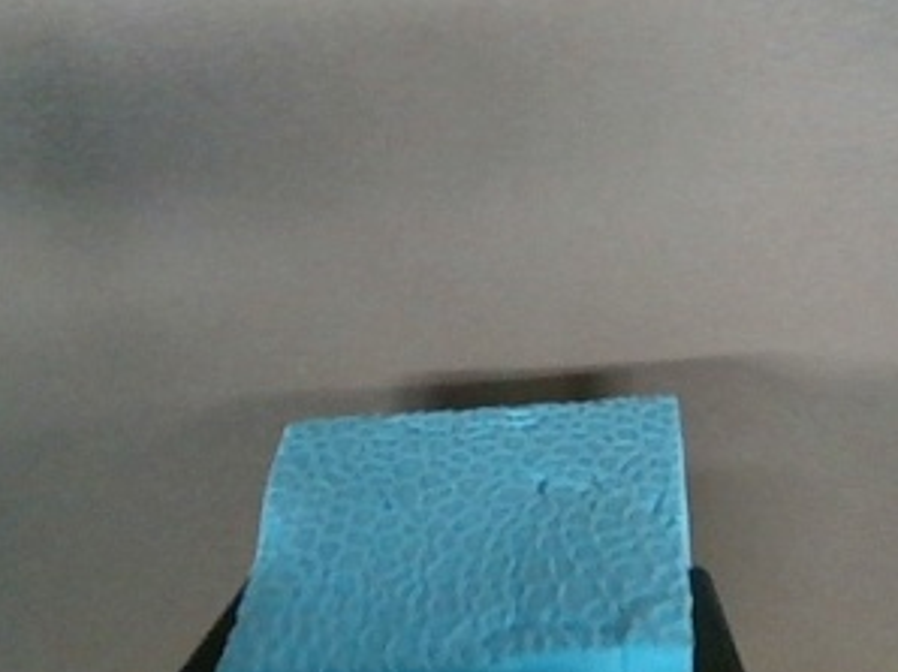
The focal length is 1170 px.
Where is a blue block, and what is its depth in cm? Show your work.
Position in the image: (459, 667)
Opposite edges: (227, 653), (691, 653)
Span in the image = 691 - 227 = 464 px
Physical span ~ 5.1 cm
Distance = focal length * physical span / span in the image = 1170 * 5.1 / 464 = 12.9 cm
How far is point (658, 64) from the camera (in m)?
0.184
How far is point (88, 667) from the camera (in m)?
0.217
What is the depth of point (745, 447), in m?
0.197
